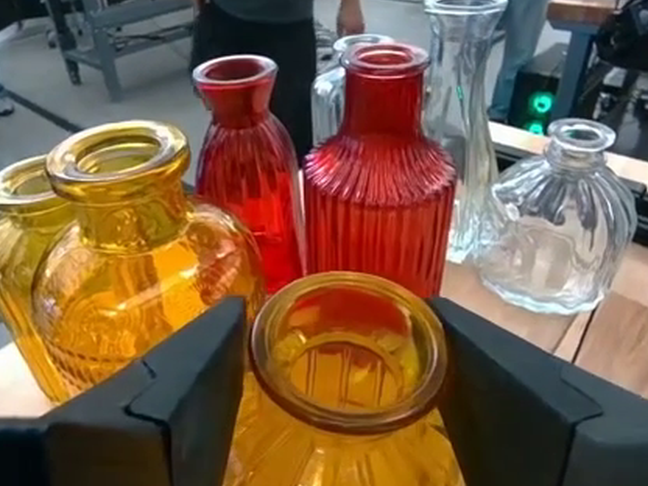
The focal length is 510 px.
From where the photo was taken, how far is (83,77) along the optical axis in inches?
137.54

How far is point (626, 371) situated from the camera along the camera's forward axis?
1.315 ft

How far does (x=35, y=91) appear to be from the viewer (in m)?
3.328

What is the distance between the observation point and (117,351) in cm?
13.3

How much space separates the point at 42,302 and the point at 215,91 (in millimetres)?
111

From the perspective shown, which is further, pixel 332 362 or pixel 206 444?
pixel 332 362

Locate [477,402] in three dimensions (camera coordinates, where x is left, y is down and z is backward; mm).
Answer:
(-25, 26, -83)

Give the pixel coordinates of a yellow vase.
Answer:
(343, 415)

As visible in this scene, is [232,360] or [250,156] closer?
[232,360]

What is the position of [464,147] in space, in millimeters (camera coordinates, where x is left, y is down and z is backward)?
(-69, -47, -252)

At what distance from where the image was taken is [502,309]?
250 mm

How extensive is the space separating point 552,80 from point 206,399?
79.18 inches

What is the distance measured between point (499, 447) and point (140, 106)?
3.330 metres

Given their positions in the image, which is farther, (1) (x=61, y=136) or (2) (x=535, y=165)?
(1) (x=61, y=136)

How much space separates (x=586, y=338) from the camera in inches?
16.83

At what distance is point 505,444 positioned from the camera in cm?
7.6

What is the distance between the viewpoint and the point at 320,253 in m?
0.200

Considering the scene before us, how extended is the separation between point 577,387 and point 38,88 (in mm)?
4040
